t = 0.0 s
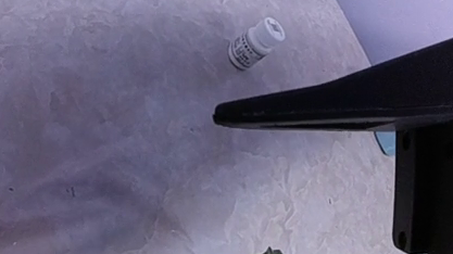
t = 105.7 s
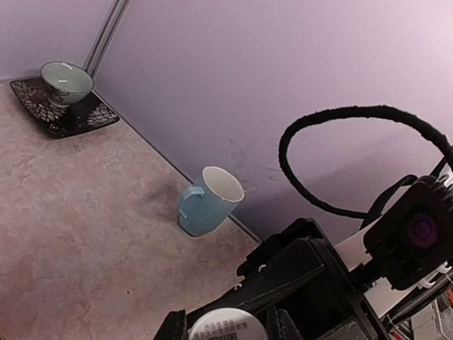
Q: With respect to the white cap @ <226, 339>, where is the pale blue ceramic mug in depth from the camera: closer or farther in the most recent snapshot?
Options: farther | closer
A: farther
